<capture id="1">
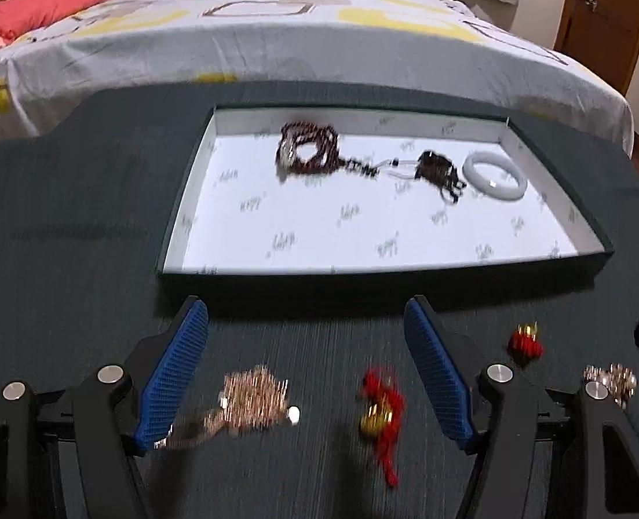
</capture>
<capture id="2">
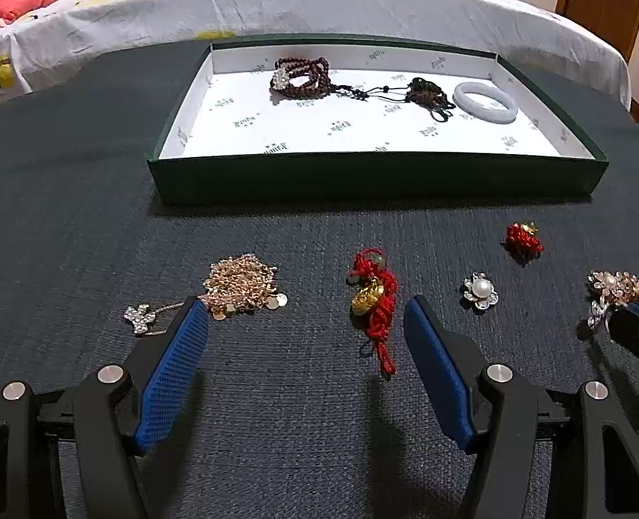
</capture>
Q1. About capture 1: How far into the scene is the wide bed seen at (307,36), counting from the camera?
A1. Close to 47.4 centimeters.

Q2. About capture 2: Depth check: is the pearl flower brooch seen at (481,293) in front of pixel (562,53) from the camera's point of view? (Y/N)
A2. Y

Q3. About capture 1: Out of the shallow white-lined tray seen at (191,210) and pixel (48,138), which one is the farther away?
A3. Pixel (48,138), I'd say.

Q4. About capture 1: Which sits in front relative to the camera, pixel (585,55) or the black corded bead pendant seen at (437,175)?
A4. The black corded bead pendant seen at (437,175), by the look of it.

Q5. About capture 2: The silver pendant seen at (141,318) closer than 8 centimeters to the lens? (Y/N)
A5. N

